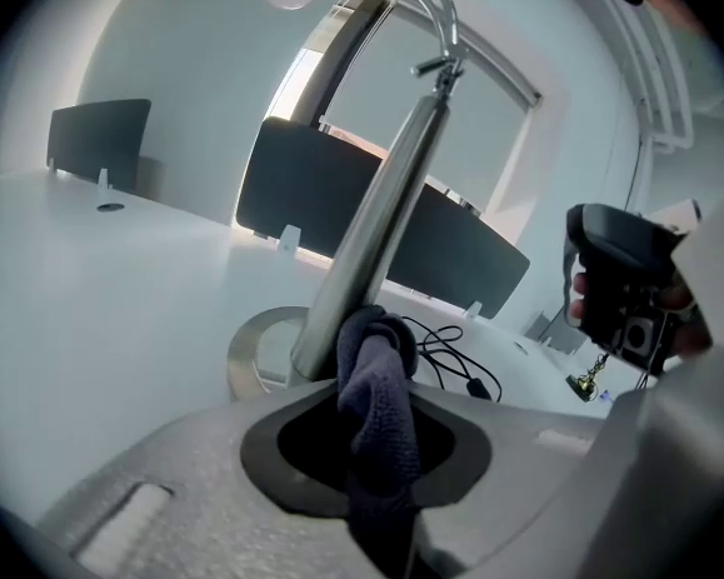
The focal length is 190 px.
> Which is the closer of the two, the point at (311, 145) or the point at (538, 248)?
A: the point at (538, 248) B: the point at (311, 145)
B: the point at (311, 145)
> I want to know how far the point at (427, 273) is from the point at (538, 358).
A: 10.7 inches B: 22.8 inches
B: 22.8 inches
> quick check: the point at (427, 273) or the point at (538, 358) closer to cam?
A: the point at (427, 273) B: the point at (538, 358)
A: the point at (427, 273)
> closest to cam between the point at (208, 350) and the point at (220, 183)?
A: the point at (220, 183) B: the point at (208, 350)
B: the point at (208, 350)
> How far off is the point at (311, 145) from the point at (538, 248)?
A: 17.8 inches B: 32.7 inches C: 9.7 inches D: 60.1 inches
B: 32.7 inches
